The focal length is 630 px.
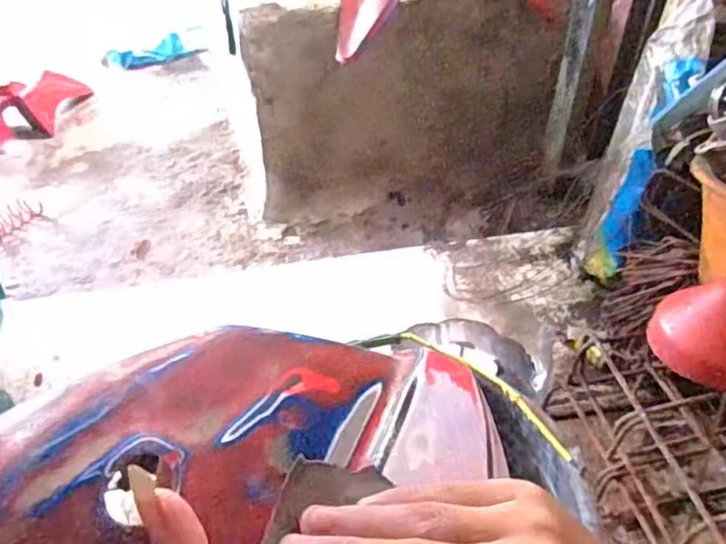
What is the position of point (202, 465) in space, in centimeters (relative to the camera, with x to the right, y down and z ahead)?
(-6.0, 7.3, 23.6)

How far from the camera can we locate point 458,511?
0.817 feet

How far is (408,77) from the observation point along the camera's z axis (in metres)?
1.298

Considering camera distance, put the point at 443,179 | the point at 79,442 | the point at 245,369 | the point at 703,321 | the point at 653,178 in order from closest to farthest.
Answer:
the point at 79,442 < the point at 245,369 < the point at 703,321 < the point at 653,178 < the point at 443,179

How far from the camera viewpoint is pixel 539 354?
2.964 feet

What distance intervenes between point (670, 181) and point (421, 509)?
843 millimetres

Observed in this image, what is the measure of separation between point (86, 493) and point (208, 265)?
1123 millimetres

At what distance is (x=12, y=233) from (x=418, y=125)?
0.907 meters

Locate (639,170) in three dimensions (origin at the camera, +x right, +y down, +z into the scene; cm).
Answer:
(43.7, -15.9, 98.2)

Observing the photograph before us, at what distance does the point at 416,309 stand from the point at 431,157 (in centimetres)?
40.1

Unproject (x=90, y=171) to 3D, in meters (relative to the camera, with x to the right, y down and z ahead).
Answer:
(-0.656, -0.240, 1.556)

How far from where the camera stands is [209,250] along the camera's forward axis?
134.2cm

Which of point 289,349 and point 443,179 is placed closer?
point 289,349

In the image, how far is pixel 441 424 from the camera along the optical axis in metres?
0.333

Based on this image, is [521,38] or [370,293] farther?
[521,38]

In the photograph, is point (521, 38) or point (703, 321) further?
point (521, 38)

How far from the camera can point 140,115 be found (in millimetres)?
1744

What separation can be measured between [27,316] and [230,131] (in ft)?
2.586

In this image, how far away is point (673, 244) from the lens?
3.085 feet

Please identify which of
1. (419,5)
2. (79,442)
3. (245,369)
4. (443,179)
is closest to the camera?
(79,442)

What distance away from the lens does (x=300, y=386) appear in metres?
0.283

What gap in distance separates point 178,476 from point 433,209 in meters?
1.187

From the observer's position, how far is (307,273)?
1.235m
